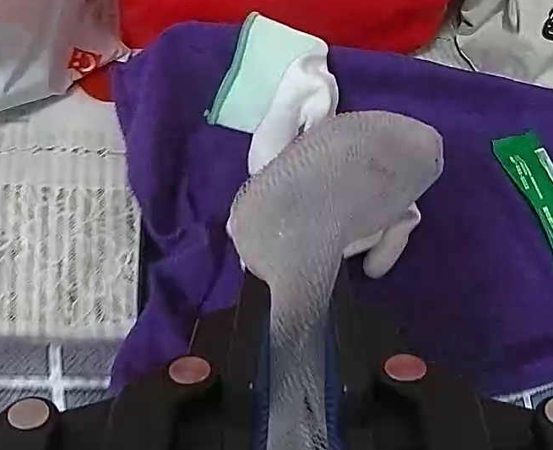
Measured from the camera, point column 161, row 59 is 28.1 centimetres away.
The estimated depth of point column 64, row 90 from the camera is 28.9 centimetres.
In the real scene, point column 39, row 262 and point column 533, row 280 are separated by 29.3 centimetres, point to point.
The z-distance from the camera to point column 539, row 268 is 31.1 centimetres.
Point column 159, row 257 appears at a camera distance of 23.9 centimetres.
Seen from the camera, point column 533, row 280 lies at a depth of 30.6 centimetres.
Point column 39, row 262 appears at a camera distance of 25.3 centimetres.
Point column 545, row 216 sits 33.3 centimetres from the camera.
